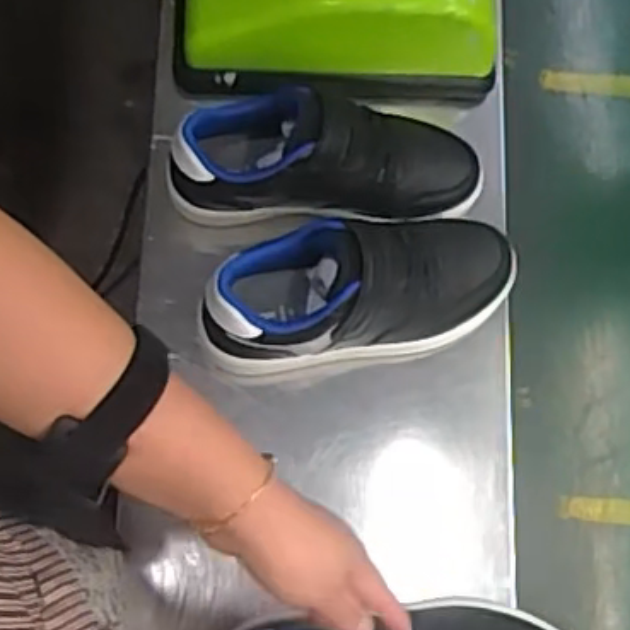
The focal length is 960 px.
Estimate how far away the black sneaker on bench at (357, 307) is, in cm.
63.9
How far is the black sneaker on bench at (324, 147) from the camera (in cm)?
65.7
